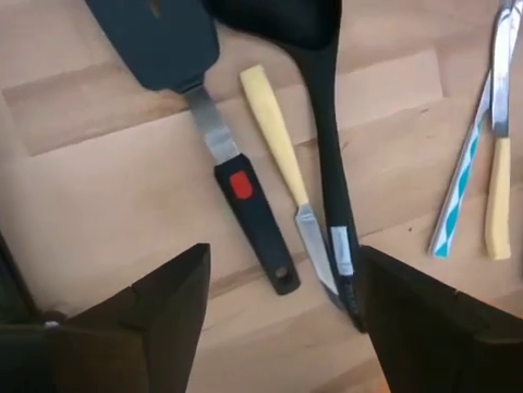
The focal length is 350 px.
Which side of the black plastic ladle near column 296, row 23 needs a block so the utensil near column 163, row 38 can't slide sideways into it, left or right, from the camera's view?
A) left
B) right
A) left

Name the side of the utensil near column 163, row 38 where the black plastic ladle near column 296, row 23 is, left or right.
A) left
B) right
B) right

